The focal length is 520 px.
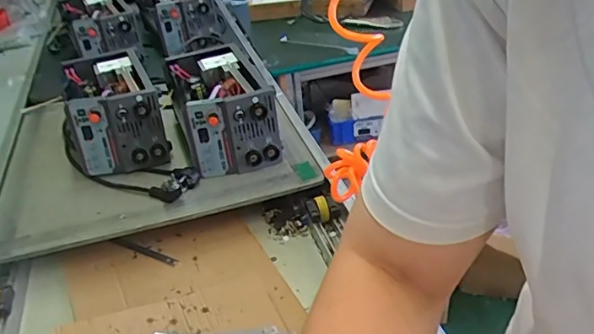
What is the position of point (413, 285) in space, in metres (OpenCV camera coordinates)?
(0.074, 0.076, 0.335)

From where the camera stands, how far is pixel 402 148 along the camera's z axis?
286 mm

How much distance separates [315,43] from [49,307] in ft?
3.19

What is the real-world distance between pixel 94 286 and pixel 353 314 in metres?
0.65

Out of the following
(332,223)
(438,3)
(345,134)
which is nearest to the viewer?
(438,3)

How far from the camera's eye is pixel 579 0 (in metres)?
0.20

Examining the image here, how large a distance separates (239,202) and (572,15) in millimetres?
763

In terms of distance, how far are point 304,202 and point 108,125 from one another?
1.255 feet

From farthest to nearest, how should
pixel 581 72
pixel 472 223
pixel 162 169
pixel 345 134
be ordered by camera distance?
1. pixel 345 134
2. pixel 162 169
3. pixel 472 223
4. pixel 581 72

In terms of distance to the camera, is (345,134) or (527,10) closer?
(527,10)

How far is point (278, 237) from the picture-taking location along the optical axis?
0.94 m

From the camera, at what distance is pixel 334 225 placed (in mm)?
913

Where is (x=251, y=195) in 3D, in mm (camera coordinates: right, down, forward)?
(-80, 50, 927)

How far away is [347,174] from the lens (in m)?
0.69

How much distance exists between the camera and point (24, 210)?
92.6 cm

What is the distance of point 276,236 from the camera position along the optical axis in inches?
36.89

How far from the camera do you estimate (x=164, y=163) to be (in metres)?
1.03

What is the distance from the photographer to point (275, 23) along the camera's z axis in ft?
5.42

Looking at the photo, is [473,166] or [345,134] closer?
[473,166]

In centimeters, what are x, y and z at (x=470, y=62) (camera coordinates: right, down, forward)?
(8.0, -4.8, 24.1)

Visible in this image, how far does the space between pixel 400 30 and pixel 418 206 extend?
1.31 metres

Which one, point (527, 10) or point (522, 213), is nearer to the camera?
point (527, 10)

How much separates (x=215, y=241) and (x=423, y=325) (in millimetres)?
643
